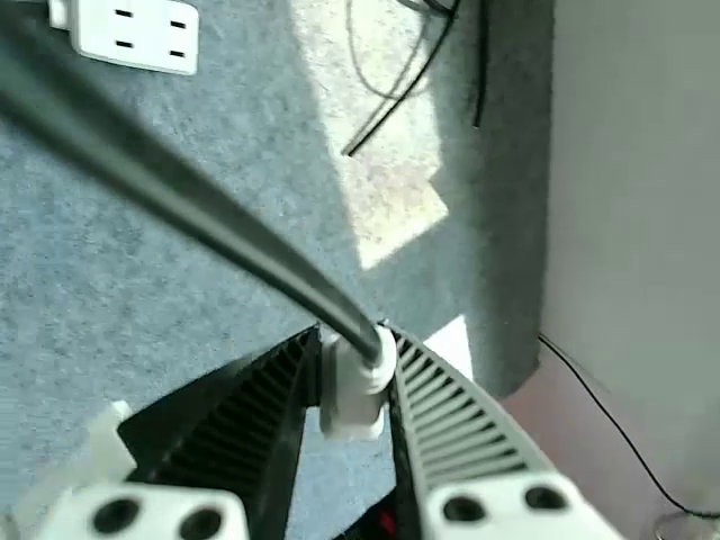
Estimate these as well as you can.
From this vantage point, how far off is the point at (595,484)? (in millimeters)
Approximately 751mm
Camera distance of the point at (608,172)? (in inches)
Approximately 20.9in
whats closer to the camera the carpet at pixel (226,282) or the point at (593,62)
The carpet at pixel (226,282)
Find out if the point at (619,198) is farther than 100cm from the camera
No
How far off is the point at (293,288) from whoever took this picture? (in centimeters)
Approximately 7.3cm
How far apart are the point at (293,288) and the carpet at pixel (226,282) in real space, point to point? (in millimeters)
Approximately 327mm
